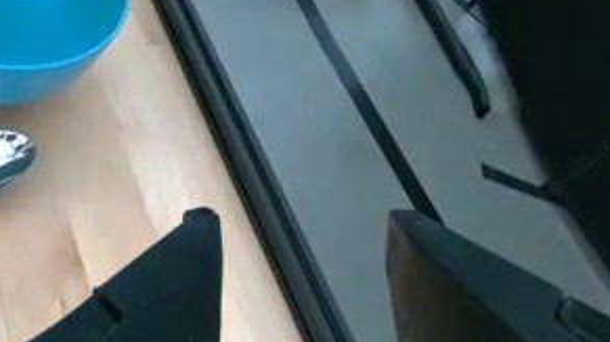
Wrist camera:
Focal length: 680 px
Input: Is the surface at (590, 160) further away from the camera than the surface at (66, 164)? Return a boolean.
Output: True
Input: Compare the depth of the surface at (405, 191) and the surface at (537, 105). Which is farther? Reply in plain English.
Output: That's the surface at (537, 105).
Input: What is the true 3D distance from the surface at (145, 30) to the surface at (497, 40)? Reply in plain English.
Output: Just about 2.18 m.
